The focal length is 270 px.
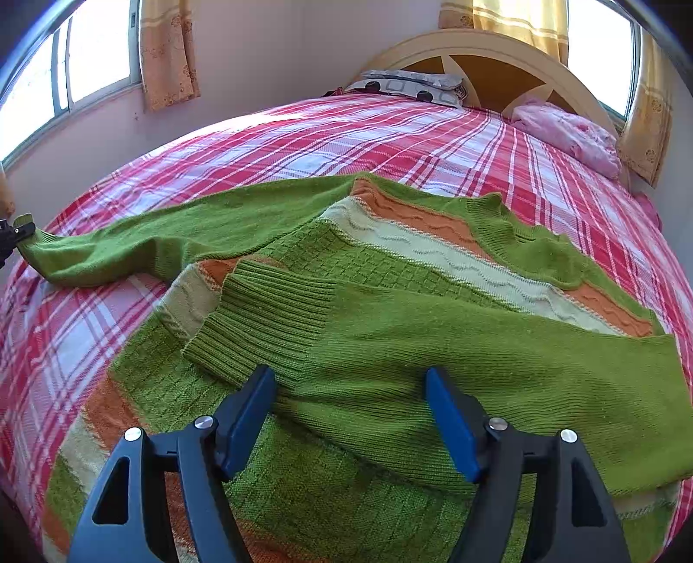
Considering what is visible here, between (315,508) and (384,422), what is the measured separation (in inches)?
1.97

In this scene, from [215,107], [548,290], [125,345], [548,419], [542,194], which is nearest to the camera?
[548,419]

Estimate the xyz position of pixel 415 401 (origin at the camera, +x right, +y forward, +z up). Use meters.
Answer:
(0.030, 0.111, -0.046)

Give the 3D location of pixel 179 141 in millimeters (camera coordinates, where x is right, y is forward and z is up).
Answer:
(-437, 496, 406)

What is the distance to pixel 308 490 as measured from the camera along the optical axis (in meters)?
0.09

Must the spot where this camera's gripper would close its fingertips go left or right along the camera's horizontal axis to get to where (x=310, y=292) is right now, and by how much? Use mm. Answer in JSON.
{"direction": "left", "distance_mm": 23}

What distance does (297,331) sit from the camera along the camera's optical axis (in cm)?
13.8

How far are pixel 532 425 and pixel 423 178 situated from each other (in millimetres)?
276

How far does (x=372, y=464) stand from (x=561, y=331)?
139mm

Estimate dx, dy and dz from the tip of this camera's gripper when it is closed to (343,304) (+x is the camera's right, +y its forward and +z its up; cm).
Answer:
(-0.4, 1.8, 3.3)

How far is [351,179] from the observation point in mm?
248

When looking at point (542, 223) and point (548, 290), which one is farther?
point (542, 223)

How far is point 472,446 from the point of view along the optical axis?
2.45 inches

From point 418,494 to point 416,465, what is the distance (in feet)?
0.05

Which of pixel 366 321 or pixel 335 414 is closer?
pixel 335 414

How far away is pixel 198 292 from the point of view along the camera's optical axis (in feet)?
0.49

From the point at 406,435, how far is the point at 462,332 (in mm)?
59

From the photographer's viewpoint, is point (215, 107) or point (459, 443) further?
point (215, 107)

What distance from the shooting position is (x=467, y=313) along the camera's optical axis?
0.441 ft

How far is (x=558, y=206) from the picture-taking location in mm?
275

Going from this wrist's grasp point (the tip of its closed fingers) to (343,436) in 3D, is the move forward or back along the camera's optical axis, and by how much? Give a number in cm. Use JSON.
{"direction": "back", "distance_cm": 2.5}

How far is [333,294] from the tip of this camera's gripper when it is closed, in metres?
0.04

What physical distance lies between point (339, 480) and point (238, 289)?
11.7cm

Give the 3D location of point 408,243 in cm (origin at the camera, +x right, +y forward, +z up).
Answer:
(4.5, 19.5, 4.1)

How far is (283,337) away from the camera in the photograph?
0.447ft

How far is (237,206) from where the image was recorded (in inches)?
9.17

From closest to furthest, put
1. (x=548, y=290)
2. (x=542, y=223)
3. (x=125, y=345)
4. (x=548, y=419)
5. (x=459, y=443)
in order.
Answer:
(x=459, y=443) < (x=548, y=419) < (x=125, y=345) < (x=548, y=290) < (x=542, y=223)
